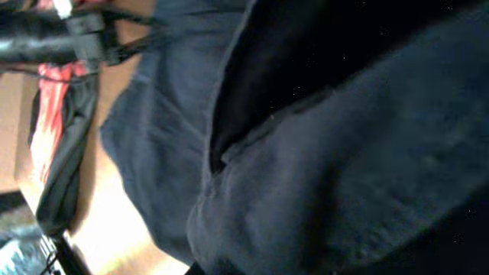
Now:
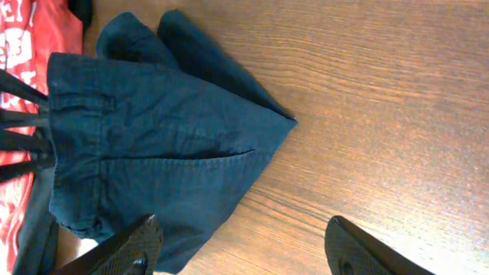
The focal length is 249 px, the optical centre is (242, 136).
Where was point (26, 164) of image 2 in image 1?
moved
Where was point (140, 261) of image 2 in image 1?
on the gripper
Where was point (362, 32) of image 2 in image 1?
out of view
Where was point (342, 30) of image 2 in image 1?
out of view
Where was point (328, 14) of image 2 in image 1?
out of view
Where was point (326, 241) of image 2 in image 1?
on the gripper
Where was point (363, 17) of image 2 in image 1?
out of view
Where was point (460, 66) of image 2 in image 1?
out of view
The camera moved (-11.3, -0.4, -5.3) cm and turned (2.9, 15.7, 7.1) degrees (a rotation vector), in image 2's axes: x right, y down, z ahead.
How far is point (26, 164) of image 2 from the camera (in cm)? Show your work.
In image 1: it moved, so can't triangulate
Estimated depth ≈ 21.8 cm
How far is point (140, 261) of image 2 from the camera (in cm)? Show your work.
In image 1: it moves with the camera, so can't triangulate
Estimated depth ≈ 7.9 cm
